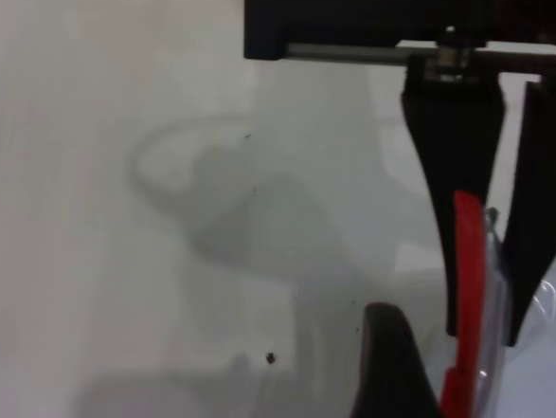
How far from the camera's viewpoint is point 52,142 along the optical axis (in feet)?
0.949

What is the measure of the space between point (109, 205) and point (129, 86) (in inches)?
2.65

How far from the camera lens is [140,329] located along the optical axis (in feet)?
0.866

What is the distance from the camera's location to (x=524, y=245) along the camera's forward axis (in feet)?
0.502

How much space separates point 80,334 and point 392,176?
17.7 centimetres

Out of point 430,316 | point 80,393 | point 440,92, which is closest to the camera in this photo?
point 440,92

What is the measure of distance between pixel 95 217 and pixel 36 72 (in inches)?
3.35

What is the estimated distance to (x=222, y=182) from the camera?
11.73 inches

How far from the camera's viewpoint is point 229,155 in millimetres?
304

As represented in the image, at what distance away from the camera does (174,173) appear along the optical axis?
29.5 cm

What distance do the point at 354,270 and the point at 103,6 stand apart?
0.198 meters

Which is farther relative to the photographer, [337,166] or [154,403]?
[337,166]

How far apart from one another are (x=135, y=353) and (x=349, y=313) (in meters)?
0.102

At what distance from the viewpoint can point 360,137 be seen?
32.2 centimetres

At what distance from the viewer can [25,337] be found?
0.254 metres

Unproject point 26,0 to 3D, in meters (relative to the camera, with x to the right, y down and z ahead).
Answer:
(-0.134, -0.112, 0.315)

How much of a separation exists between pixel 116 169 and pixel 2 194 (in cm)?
5.3

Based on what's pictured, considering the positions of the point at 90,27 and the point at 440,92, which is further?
the point at 90,27

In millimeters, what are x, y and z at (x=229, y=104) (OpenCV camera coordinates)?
(-26, -57, 315)

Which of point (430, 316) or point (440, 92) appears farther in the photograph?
point (430, 316)

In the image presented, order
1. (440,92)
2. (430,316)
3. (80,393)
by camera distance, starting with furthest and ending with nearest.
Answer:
1. (430,316)
2. (80,393)
3. (440,92)

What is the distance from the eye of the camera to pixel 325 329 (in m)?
0.279

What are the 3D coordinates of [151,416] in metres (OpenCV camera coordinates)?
(-0.054, 0.089, 0.250)
